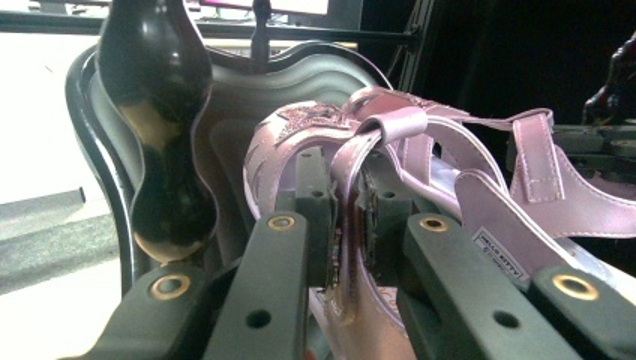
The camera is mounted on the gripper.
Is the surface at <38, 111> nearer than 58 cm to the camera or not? no
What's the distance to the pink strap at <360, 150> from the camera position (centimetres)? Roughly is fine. about 9 cm
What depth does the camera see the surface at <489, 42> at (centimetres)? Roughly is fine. about 125 cm
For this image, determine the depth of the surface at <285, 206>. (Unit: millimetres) about 87 mm
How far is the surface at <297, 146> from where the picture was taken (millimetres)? about 127 mm
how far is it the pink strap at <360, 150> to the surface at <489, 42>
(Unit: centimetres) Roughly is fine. about 143 cm
